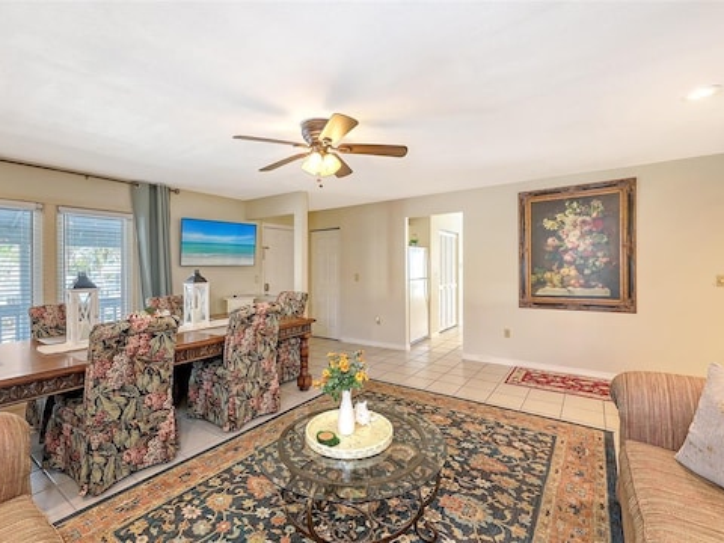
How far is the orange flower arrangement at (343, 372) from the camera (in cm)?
179.7
